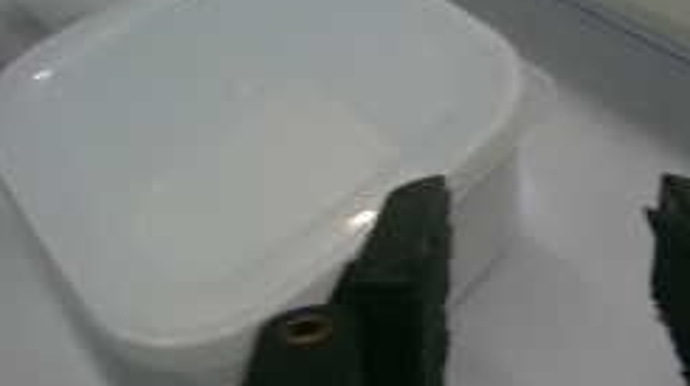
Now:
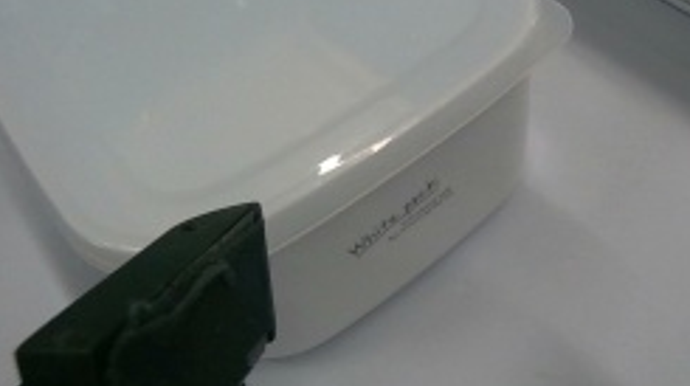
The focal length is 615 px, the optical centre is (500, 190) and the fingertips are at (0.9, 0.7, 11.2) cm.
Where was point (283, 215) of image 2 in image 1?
[305, 293]
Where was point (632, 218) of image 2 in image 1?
[623, 260]
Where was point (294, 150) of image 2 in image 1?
[312, 227]
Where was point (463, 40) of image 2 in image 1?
[454, 116]
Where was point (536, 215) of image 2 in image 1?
[532, 262]
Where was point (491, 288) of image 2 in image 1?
[491, 339]
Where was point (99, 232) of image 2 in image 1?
[126, 326]
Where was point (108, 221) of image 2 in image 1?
[134, 315]
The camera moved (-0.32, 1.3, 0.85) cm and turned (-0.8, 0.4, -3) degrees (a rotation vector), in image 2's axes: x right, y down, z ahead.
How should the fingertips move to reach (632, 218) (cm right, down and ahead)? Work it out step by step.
Same point in image 1: (623, 260)
Lens distortion: small
Corrected for the turn = (623, 260) rotated by (0.8, -0.4, 3) degrees = (615, 257)
Disparity in y = 257 - 218 = 39 px
Pixels from centre = 257 - 190 = 67 px
Depth = (focal length * move down - pixels from centre * move ahead) / disparity = (615 * 1.3 - 67 * 0.85) / 39 = (799.5 - 56.95) / 39 = 742.55 / 39 = 19.0 cm
Right of the camera = (x - centre x) * depth / focal length = (632 - 500) * 19.0 / 615 = 4.1 cm
Down from the camera = (y - centre y) * depth / focal length = (218 - 190) * 19.0 / 615 = 0.9 cm
From the fingertips = (right, down, depth) - fingertips = (4.1, 0.9, 19.0) - (0.9, 0.7, 11.2) = (3.2, 0.2, 7.8) cm
Between the fingers? no
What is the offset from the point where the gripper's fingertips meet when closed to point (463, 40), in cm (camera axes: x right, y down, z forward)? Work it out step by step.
Same point in image 1: (454, 116)
Lens distortion: small
Corrected for the turn = (454, 116) rotated by (0.8, -0.4, 3) degrees = (454, 105)
Disparity in y = 105 - 40 = 65 px
Pixels from centre = 105 - 190 = -85 px
Depth = (focal length * move down - pixels from centre * move ahead) / disparity = (615 * 1.3 - (-85) * 0.85) / 65 = (799.5 - (-72.25)) / 65 = 871.75 / 65 = 13.4 cm
Right of the camera = (x - centre x) * depth / focal length = (463 - 500) * 13.4 / 615 = -0.8 cm
Down from the camera = (y - centre y) * depth / focal length = (40 - 190) * 13.4 / 615 = -3.3 cm
From the fingertips = (right, down, depth) - fingertips = (-0.8, -3.3, 13.4) - (0.9, 0.7, 11.2) = (-1.7, -4.0, 2.2) cm
Between the fingers? no
